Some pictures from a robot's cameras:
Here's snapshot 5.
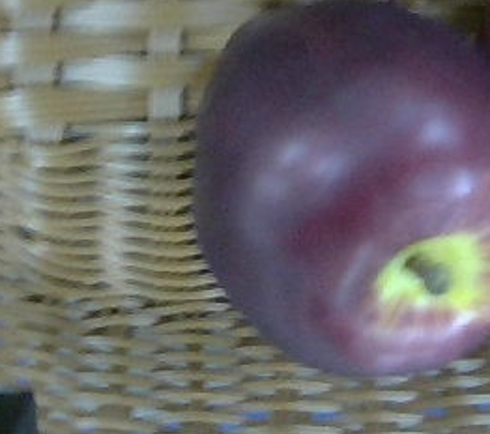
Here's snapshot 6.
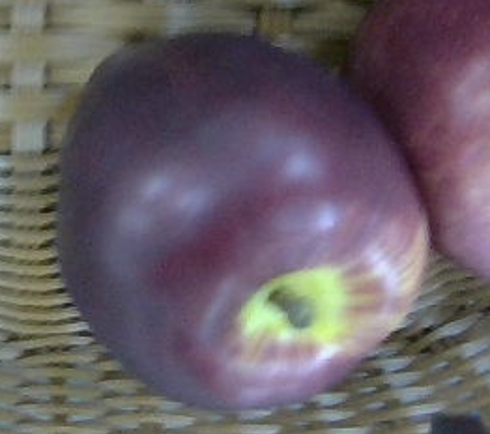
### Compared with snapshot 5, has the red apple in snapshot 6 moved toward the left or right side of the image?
Left.

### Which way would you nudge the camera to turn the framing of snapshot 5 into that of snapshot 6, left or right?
Right.

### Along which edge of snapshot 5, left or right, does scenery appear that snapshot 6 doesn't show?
Left.

